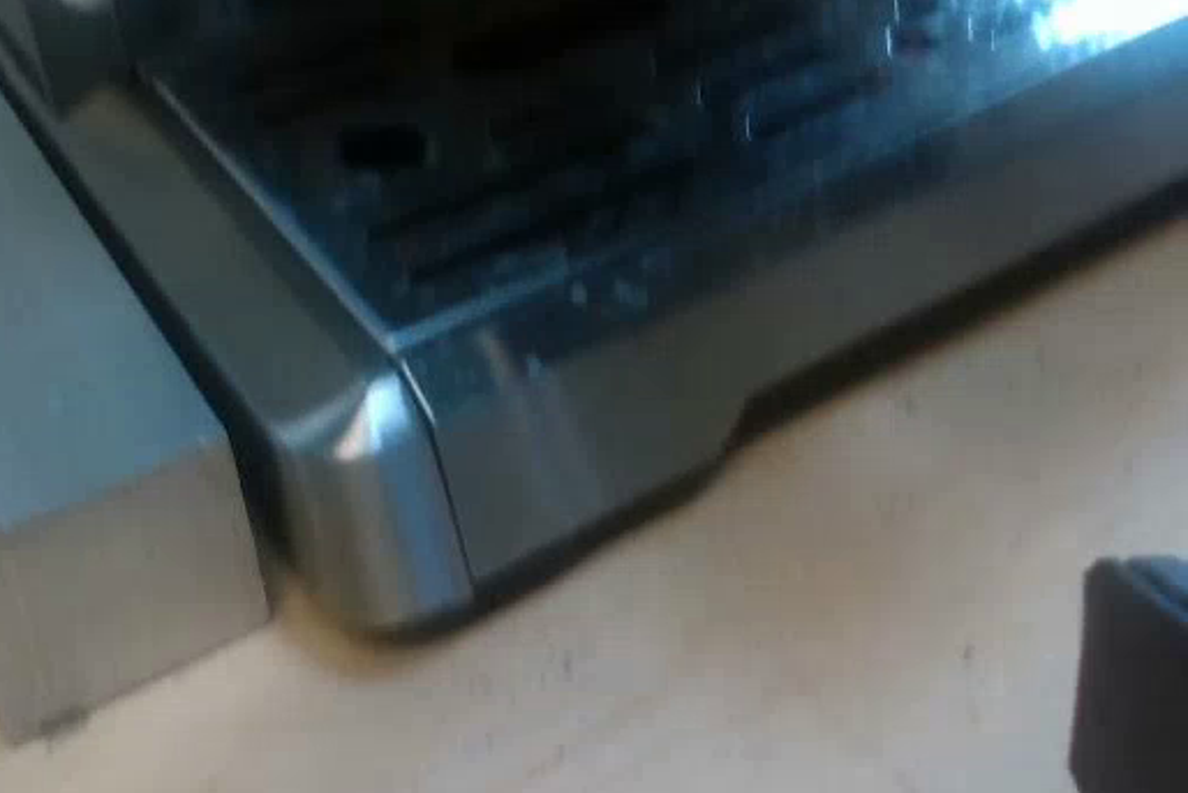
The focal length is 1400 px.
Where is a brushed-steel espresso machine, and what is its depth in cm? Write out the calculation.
Pixel: (507, 116)
Edges: (82, 199), (1140, 199)
Size in the image = 1140 - 82 = 1058 px
Actual size ≈ 22.4 cm
Distance = focal length × actual size / size in the image = 1400 × 22.4 / 1058 = 29.6 cm
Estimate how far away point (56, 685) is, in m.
0.242
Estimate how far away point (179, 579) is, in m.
0.242
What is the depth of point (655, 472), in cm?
26.3
